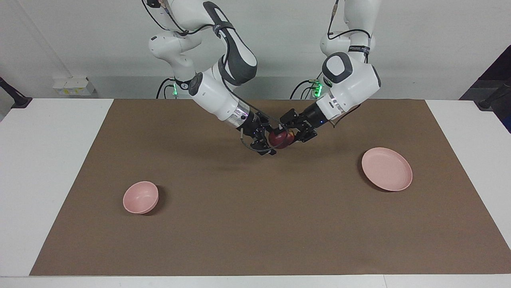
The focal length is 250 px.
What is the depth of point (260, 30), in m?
1.622
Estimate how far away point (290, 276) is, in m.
0.774
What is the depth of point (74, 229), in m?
0.850
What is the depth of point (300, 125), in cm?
78.2
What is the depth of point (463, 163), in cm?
103.4
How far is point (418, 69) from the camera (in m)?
1.901
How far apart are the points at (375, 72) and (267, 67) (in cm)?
127.1
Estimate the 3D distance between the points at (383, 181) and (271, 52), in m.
1.193
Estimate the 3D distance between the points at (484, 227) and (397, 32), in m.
1.312
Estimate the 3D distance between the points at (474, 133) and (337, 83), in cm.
88.8
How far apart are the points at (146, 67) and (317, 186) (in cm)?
156.1
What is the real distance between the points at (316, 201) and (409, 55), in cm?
153.2
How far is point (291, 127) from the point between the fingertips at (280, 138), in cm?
7.2
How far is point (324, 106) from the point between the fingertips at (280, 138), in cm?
21.1
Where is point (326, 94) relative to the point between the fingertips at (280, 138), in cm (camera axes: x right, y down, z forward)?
12.2, -12.6, -12.5
